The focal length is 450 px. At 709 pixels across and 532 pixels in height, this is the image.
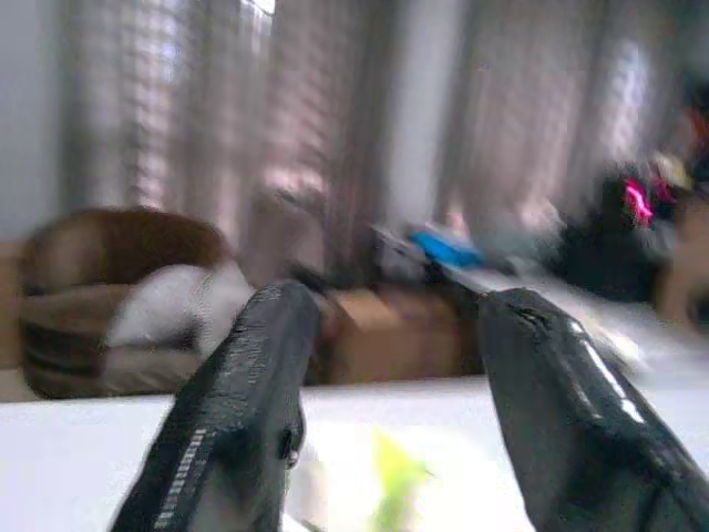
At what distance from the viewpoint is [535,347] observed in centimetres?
7.4

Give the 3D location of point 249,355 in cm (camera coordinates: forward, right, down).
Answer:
(6.7, -1.6, 1.3)

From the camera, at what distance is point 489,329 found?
9.4cm

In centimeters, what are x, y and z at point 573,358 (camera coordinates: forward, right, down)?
(6.8, 3.2, 1.3)

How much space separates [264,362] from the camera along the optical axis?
0.067 m

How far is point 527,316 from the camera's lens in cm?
8.0

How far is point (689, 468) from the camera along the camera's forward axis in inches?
2.42

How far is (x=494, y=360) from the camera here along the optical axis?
0.297 feet

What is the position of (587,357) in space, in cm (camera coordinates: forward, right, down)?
(6.7, 3.4, 1.3)

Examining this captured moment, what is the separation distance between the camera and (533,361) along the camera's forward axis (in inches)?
2.91

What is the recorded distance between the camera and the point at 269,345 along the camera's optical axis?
71 millimetres

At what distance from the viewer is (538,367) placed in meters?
0.072
